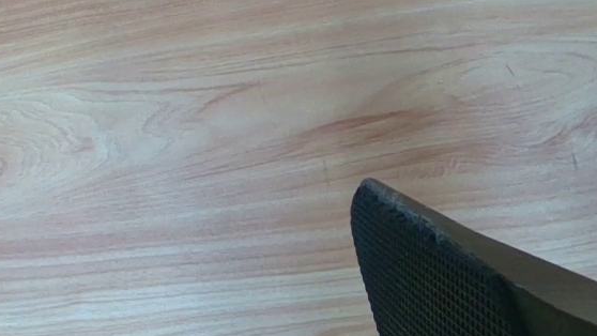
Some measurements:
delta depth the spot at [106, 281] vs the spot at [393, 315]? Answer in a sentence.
The depth of the spot at [106, 281] exceeds that of the spot at [393, 315] by 7 inches.

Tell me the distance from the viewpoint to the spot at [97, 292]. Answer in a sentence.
Looking through the camera, the spot at [97, 292] is about 13 inches away.

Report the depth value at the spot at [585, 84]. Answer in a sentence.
The spot at [585, 84] is at a depth of 11 inches.

